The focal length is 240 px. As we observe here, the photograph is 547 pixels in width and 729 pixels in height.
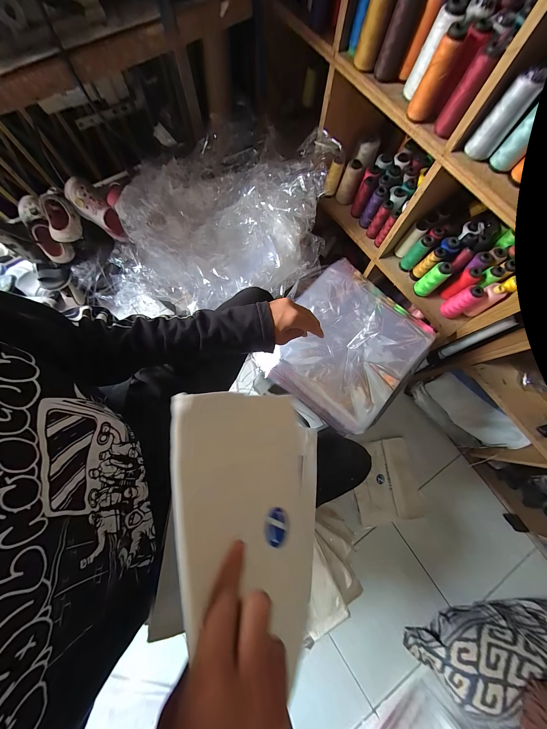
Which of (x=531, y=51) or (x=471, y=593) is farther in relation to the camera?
(x=471, y=593)

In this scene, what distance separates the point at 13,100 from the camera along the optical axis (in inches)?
17.33

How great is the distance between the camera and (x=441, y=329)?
72.3 cm

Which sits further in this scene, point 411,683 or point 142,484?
point 411,683

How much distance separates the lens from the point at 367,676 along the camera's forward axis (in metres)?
0.829

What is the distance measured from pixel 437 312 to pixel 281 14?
2.742 feet

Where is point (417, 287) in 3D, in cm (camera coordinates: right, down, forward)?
(43.2, -23.0, 73.0)

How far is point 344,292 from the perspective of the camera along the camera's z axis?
56.3 cm

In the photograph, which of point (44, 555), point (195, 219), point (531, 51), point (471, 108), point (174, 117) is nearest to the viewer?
point (44, 555)

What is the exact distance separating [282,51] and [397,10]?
1.343 feet

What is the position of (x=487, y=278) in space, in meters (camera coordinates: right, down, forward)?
(0.571, -0.231, 0.650)

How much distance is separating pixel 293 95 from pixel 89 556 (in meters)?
1.289

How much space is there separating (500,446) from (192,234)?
1228mm

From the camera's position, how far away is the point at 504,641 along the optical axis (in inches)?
27.98

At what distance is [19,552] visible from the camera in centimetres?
15.9

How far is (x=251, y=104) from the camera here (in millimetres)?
852

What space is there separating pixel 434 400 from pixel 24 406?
3.638 feet

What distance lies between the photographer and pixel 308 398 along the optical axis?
52.4 cm

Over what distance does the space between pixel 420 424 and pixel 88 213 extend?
1.467m

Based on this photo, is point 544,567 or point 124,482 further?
point 544,567

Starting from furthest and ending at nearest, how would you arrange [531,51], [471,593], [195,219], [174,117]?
[174,117] → [471,593] → [195,219] → [531,51]

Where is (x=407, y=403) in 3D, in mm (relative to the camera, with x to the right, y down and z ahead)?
(565, 164, 1025)

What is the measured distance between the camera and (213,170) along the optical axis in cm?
79.9
